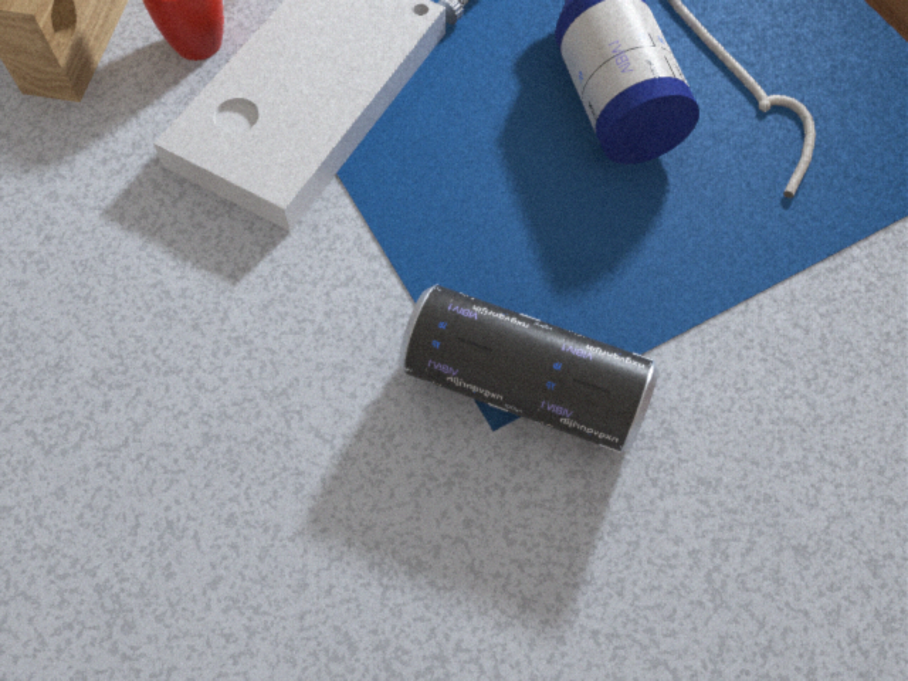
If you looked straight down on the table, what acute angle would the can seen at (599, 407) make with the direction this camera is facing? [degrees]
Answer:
69
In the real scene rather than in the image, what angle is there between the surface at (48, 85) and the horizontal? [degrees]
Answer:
90
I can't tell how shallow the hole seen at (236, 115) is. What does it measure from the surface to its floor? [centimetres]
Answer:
0.5
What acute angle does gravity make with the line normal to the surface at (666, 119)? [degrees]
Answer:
90
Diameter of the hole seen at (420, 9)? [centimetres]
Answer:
1.1
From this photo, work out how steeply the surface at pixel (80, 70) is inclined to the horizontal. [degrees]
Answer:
90
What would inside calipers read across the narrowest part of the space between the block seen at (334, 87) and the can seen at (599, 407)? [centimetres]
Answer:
10.8
